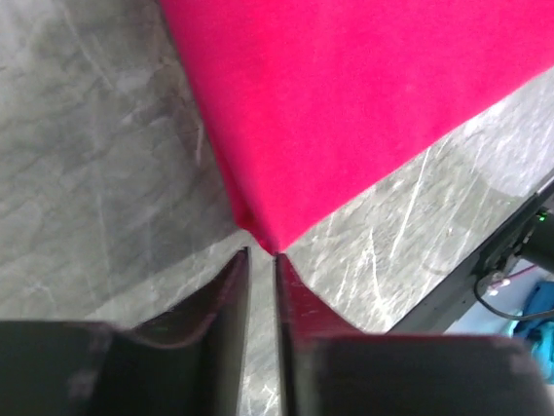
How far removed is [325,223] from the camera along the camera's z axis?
20.2 cm

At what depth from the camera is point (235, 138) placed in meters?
0.13

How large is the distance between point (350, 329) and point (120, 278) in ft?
0.31

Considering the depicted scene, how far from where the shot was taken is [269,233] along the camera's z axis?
0.15 m

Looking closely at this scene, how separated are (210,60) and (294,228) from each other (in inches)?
2.92

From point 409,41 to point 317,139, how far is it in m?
0.06

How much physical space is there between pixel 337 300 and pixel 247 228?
12.2cm

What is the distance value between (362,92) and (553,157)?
38.3 centimetres

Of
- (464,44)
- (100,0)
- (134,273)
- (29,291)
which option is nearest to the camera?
(100,0)

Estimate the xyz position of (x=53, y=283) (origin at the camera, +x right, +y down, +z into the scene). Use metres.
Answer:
(-0.073, 0.024, 0.122)

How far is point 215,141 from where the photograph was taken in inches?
5.22

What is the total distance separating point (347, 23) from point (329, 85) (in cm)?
2.1

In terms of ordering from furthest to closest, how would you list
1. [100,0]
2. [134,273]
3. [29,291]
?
[134,273] > [29,291] > [100,0]

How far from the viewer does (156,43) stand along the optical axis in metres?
0.11

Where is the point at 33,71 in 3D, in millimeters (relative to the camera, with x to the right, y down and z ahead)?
(-61, -34, 94)

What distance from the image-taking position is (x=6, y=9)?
0.09m

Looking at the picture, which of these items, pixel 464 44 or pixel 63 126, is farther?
pixel 464 44

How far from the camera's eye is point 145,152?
123mm

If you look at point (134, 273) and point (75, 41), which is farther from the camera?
point (134, 273)

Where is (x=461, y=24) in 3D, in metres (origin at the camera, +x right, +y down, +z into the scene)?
(0.082, -0.081, 0.169)

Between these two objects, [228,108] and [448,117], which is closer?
[228,108]

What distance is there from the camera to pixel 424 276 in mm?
334

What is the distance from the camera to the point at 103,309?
0.14 metres
